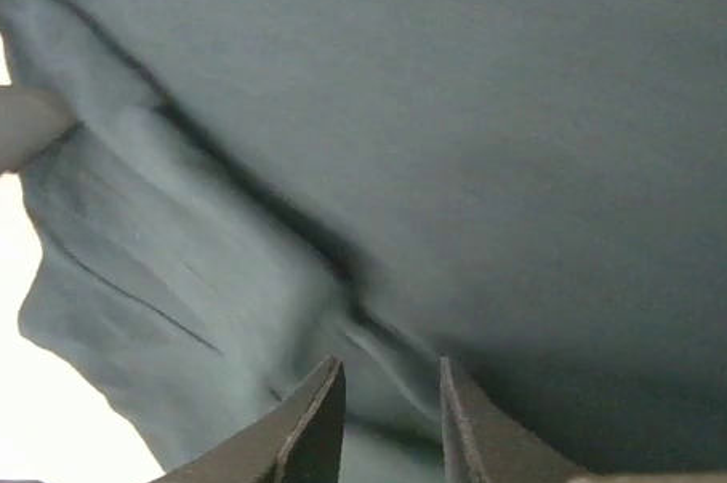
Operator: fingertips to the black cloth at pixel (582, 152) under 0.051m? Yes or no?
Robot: no
